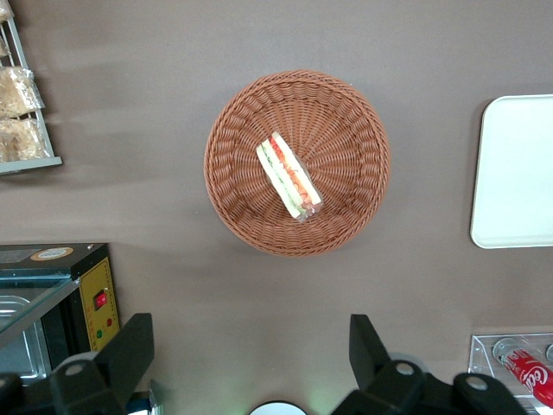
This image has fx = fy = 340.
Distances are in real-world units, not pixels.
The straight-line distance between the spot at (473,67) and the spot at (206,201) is 20 in.
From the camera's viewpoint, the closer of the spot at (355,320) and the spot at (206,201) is the spot at (355,320).
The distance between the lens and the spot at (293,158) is 20 in.
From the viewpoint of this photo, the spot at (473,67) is 21 in away.
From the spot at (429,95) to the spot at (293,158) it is 10 in.
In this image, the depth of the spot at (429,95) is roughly 22 in.
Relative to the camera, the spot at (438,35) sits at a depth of 21 in.
